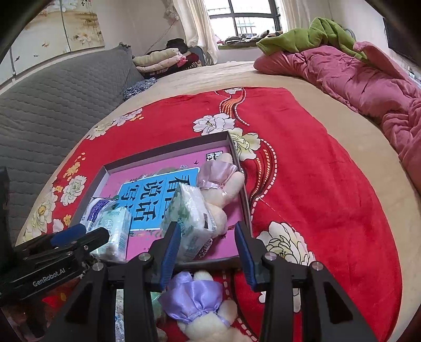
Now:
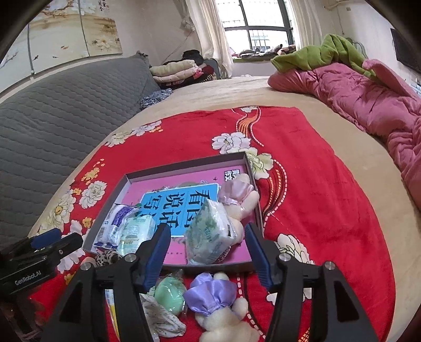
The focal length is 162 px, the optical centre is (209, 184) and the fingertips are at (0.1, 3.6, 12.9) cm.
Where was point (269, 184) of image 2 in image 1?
[256, 165]
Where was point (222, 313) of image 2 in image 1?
[205, 320]
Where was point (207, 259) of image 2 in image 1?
[183, 257]
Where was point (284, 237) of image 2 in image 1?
[277, 225]
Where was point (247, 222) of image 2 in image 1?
[232, 212]
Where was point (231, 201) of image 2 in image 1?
[210, 185]
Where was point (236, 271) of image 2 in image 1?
[222, 268]
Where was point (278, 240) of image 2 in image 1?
[270, 229]
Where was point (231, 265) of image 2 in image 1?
[215, 262]
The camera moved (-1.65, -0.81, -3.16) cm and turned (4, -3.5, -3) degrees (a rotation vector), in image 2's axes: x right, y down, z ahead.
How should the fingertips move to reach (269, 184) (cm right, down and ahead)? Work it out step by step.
Match in image 1: (256, 165)
Lens distortion: small
Corrected for the turn = (256, 165) rotated by (-4, 3.5, 3) degrees = (267, 179)
Disparity in y = 179 - 184 = -5 px, too small to triangulate
Depth ~ 27.4 cm
Right of the camera ~ 10.8 cm
Down from the camera ~ 0.1 cm
From the fingertips = (right, down, depth) - fingertips = (10.8, 0.1, 27.4) - (0.1, 3.6, 12.9) = (10.7, -3.5, 14.5) cm
Is that point where the fingertips would close? no
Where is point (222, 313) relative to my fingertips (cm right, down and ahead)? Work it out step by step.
Match in image 1: (205, 320)
Lens distortion: too large to triangulate
Depth ~ 12.3 cm
Right of the camera ~ 1.3 cm
Down from the camera ~ 12.9 cm
From the fingertips = (right, down, depth) - fingertips = (1.3, 12.9, 12.3) - (0.1, 3.6, 12.9) = (1.2, 9.3, -0.6) cm
Is that point where the fingertips would close? no
